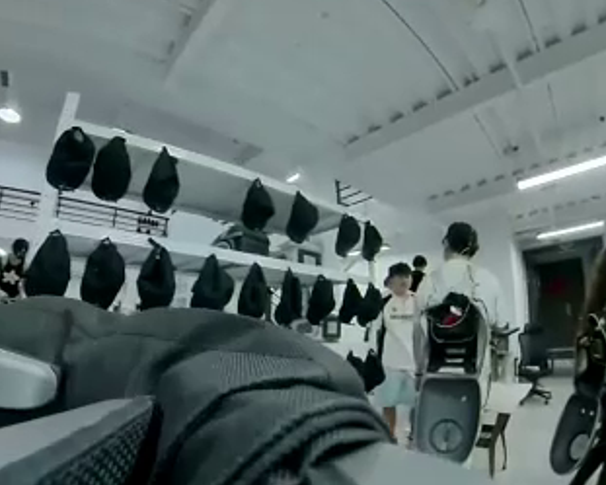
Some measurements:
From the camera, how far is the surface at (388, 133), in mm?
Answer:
2813 mm.
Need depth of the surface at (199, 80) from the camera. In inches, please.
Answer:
79.7 in.
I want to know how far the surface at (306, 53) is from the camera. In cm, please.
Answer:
195.5 cm.
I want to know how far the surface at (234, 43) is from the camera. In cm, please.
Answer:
177.3 cm.
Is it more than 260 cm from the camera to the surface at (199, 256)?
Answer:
No.
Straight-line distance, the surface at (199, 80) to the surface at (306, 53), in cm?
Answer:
82.0 cm.
